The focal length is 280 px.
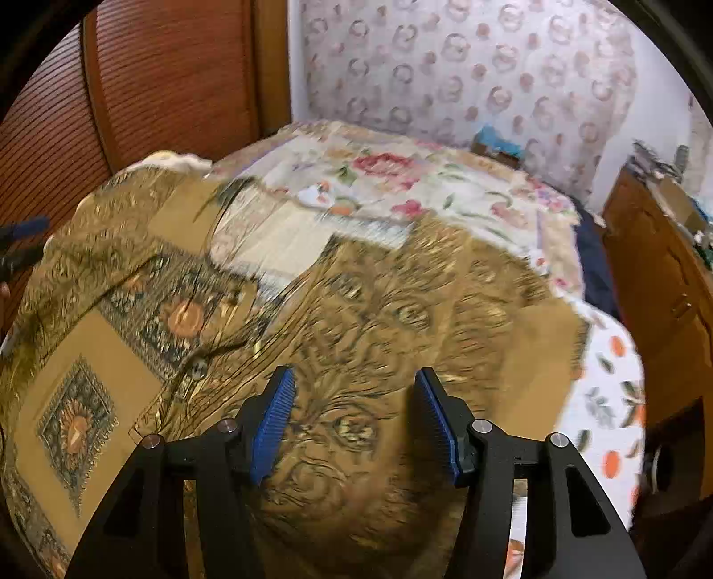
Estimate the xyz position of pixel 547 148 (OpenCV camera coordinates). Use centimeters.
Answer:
(116.9, -96.5, 121.1)

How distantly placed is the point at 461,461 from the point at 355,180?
789mm

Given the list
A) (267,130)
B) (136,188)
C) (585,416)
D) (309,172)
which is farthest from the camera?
(267,130)

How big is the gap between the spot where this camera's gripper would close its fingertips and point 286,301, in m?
0.067

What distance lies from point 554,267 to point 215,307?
71.5cm

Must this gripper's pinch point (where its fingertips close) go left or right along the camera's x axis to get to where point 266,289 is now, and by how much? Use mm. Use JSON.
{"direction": "left", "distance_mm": 56}

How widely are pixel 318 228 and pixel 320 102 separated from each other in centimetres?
204.0

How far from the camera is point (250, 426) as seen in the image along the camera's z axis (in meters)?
0.076

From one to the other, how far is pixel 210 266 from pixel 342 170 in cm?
72.0

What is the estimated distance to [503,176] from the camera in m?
0.870

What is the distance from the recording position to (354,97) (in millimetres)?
1532

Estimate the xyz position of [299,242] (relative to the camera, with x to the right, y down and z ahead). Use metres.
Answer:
(-0.040, -0.046, 0.196)

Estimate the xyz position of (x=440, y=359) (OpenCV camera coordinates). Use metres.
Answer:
(0.043, 0.027, 0.138)

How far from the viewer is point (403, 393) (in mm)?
126

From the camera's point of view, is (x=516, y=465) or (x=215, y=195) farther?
(x=215, y=195)

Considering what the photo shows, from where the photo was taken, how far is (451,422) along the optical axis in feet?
0.263

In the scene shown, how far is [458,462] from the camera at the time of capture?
0.064 meters

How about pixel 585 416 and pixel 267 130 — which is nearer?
pixel 585 416

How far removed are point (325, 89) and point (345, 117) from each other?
0.271m

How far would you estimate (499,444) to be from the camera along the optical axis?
0.066 m

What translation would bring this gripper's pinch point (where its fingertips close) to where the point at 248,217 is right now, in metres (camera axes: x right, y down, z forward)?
(-0.090, -0.111, 0.086)

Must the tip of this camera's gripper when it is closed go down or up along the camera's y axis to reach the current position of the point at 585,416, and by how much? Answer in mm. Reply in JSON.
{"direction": "down", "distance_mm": 35}

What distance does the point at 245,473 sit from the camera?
6.0 centimetres

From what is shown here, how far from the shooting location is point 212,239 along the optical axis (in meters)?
0.199

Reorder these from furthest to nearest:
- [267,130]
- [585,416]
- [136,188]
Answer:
[267,130] > [136,188] > [585,416]

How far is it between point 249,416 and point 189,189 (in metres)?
0.249

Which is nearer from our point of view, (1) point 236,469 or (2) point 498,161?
(1) point 236,469
